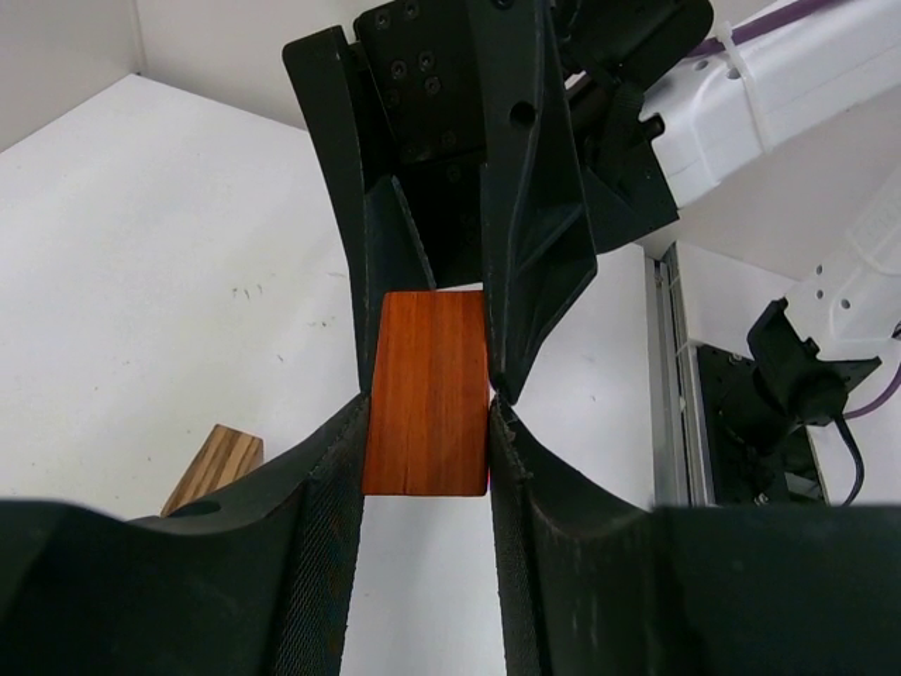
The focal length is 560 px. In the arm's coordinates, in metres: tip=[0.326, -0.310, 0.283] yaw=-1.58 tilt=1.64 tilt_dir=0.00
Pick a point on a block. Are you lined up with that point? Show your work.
Block: pixel (430, 383)
Spot straight below the gripper: (427, 404)
Gap right in the picture ≈ -0.001 m
Gap up in the picture ≈ 0.000 m
Picture right, in the arm's axes = (cos(yaw), sin(yaw)) = (cos(-1.58), sin(-1.58)) = (-0.009, -1.000)
Picture up, in the arm's axes = (-sin(yaw), cos(yaw)) = (1.000, -0.009)
Move = gap right × picture right + gap up × picture up = -0.001 × (-0.009, -1.000) + 0.000 × (1.000, -0.009) = (0.000, 0.001) m
Target = tip + move = (0.326, -0.310) + (0.000, 0.001) = (0.326, -0.309) m
Length of the move = √(0.000² + 0.001²) = 0.001 m
Lined up (within 0.02 m)? 0.001 < 0.02, so yes
